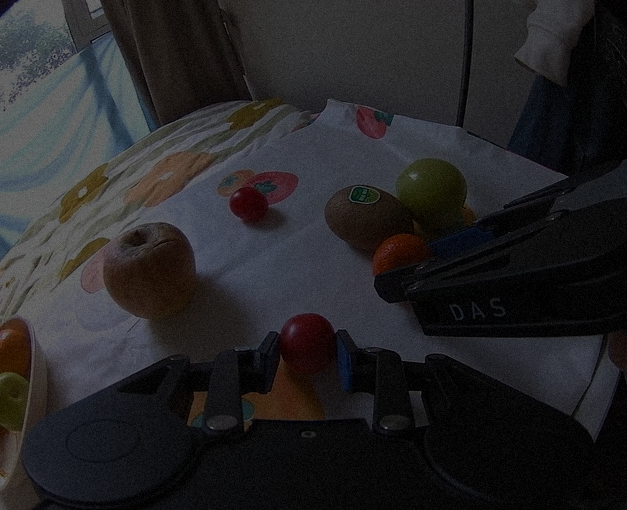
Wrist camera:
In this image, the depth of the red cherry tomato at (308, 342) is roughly 138 millimetres.
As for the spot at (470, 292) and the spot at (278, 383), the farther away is the spot at (278, 383).
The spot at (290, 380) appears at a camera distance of 160 millimetres.
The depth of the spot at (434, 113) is 672 millimetres.
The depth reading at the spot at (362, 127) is 324 millimetres.
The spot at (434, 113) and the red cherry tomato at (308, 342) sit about 795 millimetres from each other.
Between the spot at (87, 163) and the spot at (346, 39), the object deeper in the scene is the spot at (87, 163).
